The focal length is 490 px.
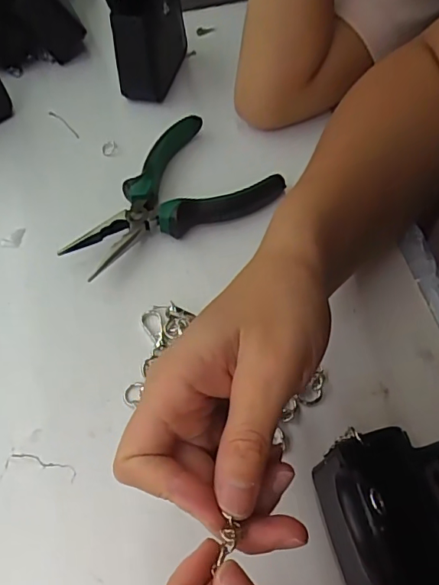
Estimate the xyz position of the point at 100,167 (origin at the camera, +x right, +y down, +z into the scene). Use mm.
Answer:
(-95, -90, 410)

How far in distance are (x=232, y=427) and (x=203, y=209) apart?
0.678 ft

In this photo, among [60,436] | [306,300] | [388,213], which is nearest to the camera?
[306,300]

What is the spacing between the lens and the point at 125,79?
0.430 meters

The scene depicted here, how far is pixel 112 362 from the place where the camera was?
300 mm

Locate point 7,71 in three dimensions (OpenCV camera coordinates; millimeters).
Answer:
(-188, -182, 470)

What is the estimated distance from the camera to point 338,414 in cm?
28.5

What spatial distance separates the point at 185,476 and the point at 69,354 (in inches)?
6.38

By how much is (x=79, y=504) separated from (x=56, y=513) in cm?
1.3

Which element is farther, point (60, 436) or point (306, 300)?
point (60, 436)

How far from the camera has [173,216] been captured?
1.131 feet

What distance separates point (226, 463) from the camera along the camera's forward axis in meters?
0.171

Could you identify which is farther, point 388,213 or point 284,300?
point 388,213

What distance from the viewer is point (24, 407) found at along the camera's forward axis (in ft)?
0.919

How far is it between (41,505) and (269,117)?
31.8cm

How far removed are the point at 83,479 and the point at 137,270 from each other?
146 mm

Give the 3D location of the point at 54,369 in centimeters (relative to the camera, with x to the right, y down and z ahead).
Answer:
(-10.4, 5.1, 29.7)

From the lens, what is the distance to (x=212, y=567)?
0.503 feet

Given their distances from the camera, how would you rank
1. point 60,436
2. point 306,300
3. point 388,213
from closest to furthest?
point 306,300, point 60,436, point 388,213

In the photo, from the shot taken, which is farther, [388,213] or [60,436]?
[388,213]

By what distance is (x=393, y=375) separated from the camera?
0.294 metres

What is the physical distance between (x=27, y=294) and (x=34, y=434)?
0.105 m

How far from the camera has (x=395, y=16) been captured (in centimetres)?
40.1
